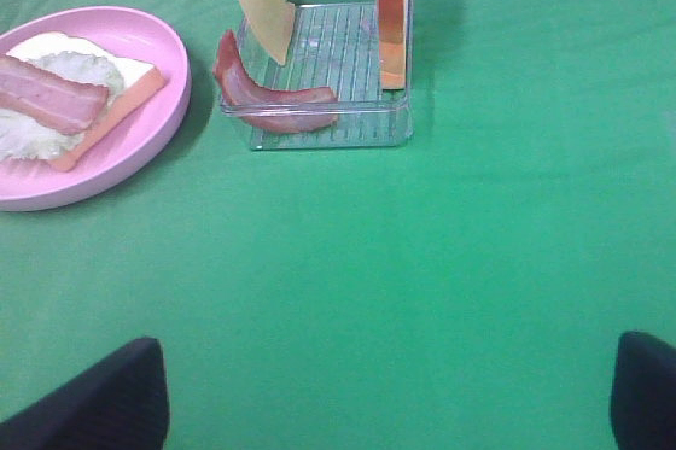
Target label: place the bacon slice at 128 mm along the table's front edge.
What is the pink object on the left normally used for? It is a plate, normally used for holding and serving food.
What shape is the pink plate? Round
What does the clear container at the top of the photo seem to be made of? It seems to be made of transparent plastic.
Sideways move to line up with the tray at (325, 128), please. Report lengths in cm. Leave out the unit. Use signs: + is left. +3.7
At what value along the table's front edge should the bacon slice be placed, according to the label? The bacon slice should be placed at 128 mm.
